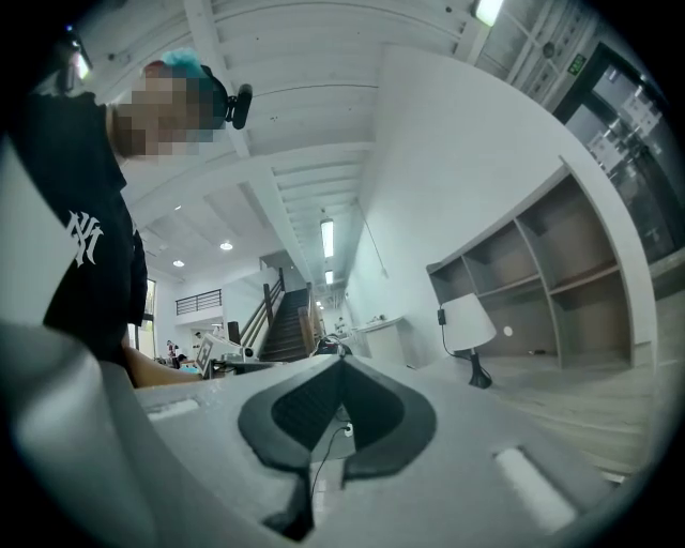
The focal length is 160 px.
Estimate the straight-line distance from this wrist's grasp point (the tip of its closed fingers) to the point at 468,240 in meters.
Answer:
0.976

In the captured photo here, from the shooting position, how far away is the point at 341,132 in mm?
1350

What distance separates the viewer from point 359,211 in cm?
248.6

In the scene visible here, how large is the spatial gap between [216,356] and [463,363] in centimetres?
104.5

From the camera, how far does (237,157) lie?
1163 mm

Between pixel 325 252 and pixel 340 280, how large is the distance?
1.398 m

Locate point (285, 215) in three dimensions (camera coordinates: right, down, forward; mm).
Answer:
(-836, -830, 2156)

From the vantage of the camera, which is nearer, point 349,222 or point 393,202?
point 393,202

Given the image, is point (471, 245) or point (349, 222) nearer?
point (471, 245)

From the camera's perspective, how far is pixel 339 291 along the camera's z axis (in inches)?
178.63

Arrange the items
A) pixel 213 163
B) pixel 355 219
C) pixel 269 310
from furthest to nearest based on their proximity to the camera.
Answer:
1. pixel 269 310
2. pixel 355 219
3. pixel 213 163

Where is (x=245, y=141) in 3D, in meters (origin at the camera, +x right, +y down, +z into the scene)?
(-0.865, -1.164, 1.055)

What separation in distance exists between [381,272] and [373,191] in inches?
41.96

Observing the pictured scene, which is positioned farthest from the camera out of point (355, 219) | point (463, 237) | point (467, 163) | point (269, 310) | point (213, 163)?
point (269, 310)

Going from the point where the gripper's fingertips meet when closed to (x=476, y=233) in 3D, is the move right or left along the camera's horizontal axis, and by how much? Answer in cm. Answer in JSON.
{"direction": "right", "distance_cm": 69.5}

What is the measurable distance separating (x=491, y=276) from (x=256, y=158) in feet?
6.481

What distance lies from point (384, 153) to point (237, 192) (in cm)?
222.2

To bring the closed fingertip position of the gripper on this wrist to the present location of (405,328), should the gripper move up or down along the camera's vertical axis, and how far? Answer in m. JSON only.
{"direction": "down", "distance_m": 0.603}

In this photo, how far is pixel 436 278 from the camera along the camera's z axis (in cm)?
95.5

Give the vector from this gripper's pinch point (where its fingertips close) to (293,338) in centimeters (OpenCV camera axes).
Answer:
(-114.5, 144.3, 337.7)

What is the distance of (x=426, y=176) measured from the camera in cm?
91.9

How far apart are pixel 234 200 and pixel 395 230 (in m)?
2.545

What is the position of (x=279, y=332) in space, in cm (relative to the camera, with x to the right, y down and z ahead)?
(-163.1, 149.4, 383.1)

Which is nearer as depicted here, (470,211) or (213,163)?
(470,211)

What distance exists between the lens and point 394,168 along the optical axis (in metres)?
1.243

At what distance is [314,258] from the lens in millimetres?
3950

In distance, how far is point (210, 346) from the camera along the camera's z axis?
0.227 metres
